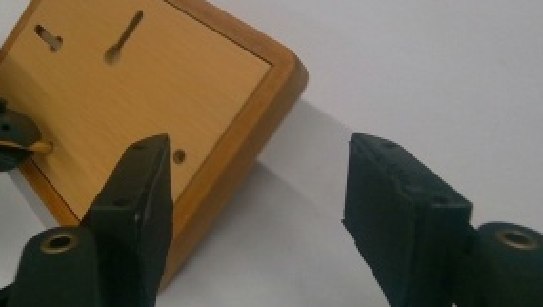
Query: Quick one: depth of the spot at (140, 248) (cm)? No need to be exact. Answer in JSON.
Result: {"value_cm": 7}
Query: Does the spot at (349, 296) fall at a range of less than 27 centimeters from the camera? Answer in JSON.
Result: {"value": true}
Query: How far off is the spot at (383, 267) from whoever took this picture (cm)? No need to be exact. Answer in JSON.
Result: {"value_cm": 8}
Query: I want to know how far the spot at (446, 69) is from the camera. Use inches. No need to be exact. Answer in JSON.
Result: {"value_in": 10}
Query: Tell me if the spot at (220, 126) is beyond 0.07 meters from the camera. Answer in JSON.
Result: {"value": true}
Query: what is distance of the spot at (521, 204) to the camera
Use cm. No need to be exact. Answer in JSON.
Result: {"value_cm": 20}
